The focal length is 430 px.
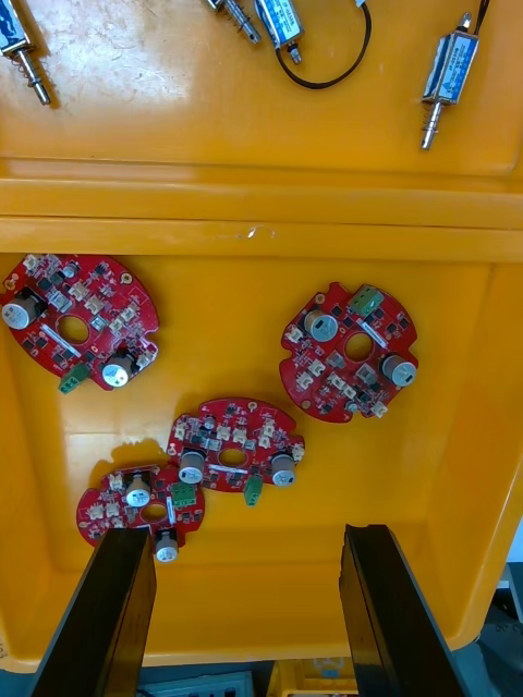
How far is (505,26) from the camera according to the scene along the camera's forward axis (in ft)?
0.699

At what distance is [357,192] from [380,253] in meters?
0.029

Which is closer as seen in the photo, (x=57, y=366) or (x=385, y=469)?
(x=57, y=366)

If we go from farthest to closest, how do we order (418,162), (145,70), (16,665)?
(16,665) > (418,162) > (145,70)

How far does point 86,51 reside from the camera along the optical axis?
0.206 meters

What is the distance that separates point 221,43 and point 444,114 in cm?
12.2

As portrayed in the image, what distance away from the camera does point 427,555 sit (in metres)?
0.344

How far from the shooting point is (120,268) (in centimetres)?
23.5

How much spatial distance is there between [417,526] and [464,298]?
0.641 feet

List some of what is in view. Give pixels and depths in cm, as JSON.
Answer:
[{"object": "boards", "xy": [350, 350], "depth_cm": 27.6}]

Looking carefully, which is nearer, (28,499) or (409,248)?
(409,248)

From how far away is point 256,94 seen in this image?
0.717 ft

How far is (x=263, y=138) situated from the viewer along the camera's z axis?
0.745 ft

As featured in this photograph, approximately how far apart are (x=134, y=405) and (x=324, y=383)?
126mm

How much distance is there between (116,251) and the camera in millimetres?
182

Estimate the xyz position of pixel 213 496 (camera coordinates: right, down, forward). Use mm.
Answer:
(-29, 119, 322)

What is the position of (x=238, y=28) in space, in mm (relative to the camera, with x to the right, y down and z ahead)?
(-6, -151, 206)

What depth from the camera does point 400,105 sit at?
22.5cm
